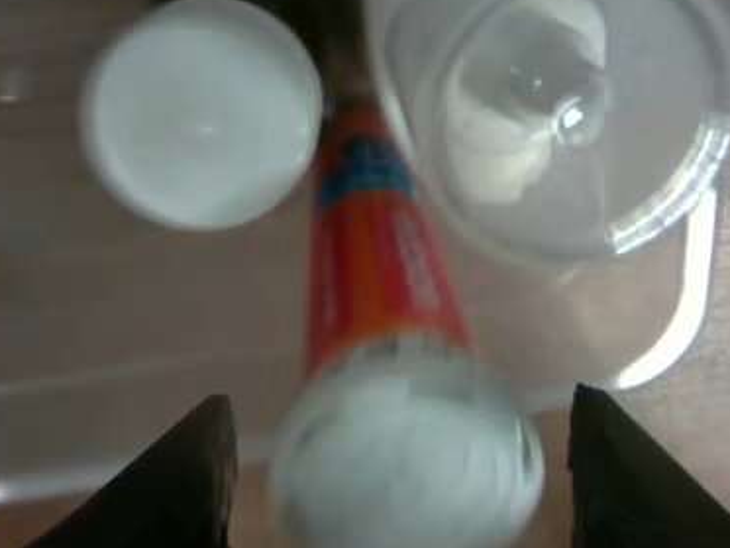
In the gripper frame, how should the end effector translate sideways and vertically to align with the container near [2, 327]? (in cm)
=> 13.1 to the left, then 6.1 down
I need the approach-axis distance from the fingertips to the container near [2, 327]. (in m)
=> 0.108
